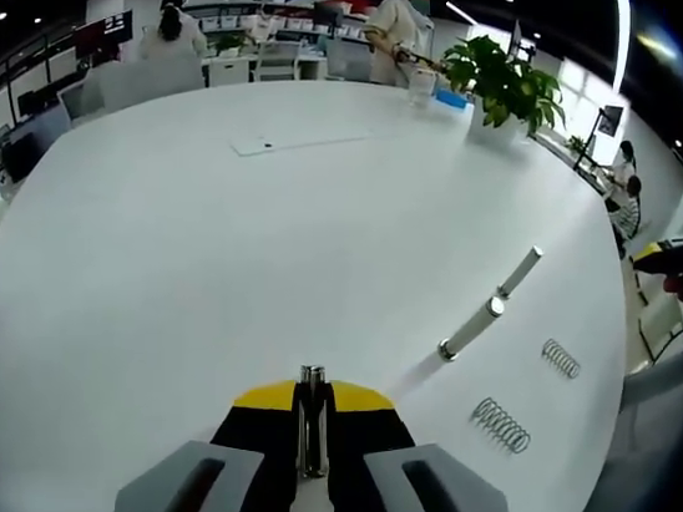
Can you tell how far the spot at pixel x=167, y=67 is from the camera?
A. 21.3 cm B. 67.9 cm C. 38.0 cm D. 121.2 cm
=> B. 67.9 cm
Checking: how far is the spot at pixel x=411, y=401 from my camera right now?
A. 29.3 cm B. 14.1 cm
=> B. 14.1 cm
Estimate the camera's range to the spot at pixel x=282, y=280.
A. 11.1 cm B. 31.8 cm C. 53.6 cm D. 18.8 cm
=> D. 18.8 cm
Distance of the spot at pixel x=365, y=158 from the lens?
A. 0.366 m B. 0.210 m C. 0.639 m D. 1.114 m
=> A. 0.366 m
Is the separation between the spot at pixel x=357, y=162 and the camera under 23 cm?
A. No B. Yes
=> A. No
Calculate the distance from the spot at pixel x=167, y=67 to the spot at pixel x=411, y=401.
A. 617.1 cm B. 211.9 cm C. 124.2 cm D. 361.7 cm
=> C. 124.2 cm
